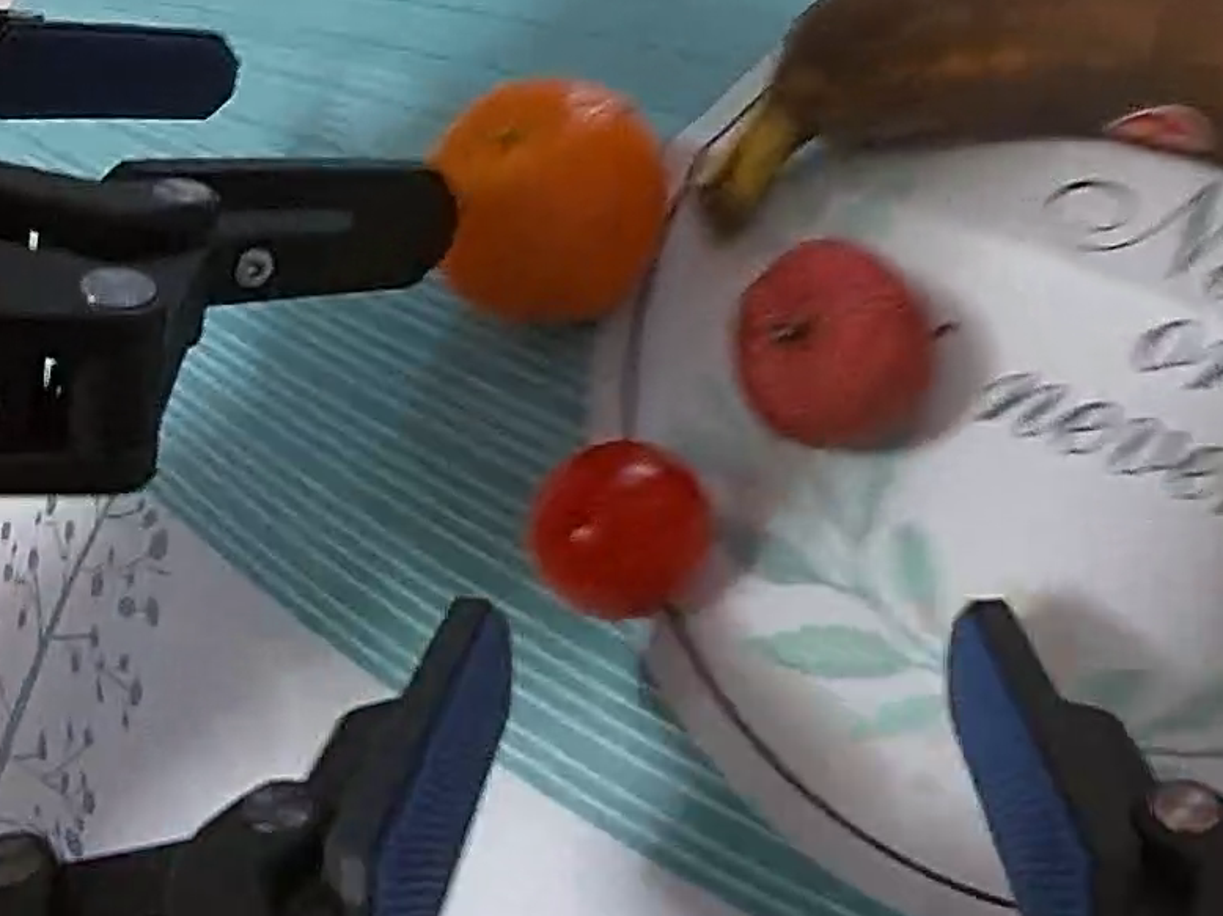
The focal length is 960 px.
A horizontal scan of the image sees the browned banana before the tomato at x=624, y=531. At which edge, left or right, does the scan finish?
Left.
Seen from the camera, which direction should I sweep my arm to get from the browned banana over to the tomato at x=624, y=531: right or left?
Left.
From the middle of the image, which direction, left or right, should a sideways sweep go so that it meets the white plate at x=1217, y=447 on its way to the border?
Right.
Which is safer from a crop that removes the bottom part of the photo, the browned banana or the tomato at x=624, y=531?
The browned banana.
